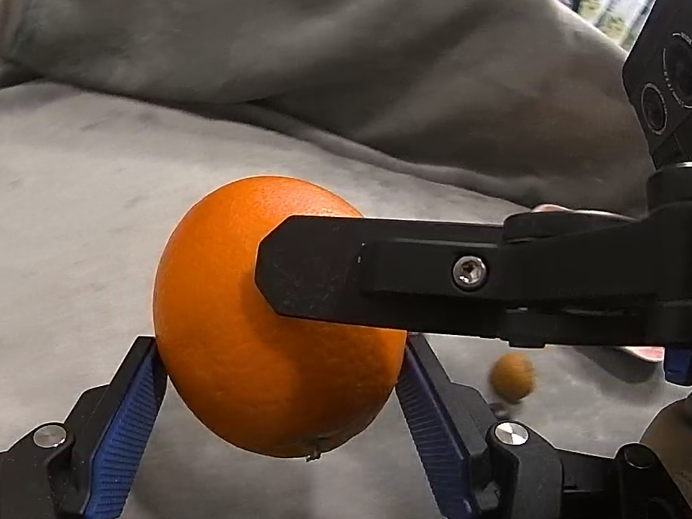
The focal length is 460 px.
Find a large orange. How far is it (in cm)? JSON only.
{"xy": [283, 387], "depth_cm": 8.8}
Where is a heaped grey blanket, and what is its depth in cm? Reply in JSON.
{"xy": [304, 1], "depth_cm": 29.6}
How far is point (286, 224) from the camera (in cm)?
8.3
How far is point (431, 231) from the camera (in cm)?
6.8
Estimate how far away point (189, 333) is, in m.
0.096
